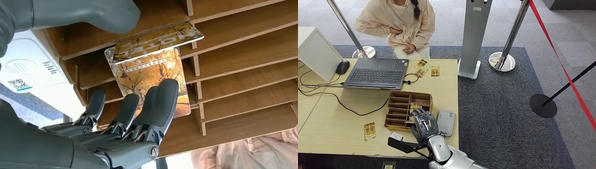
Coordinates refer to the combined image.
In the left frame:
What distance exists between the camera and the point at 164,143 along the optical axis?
0.213 metres

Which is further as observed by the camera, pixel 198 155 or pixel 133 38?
pixel 198 155

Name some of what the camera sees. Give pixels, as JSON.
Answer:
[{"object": "card", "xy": [150, 72]}]

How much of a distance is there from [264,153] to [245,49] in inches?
25.81

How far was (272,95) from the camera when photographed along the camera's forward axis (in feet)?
0.651

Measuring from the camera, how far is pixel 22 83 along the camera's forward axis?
0.246 meters

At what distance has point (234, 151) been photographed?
74.4 cm

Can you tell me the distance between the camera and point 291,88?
197mm

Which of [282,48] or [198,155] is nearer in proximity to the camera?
[282,48]

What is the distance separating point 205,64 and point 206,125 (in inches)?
3.29

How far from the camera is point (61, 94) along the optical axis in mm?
294

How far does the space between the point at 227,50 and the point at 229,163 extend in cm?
67.6

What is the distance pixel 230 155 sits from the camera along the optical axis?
2.446 feet

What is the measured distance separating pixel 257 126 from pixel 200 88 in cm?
9.9

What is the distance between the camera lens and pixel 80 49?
146 mm

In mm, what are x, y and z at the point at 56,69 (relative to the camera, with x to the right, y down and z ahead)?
(-111, -17, 236)

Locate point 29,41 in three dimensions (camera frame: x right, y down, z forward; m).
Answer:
(-0.120, -0.044, 0.198)

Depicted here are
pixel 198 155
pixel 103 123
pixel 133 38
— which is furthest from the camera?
pixel 198 155
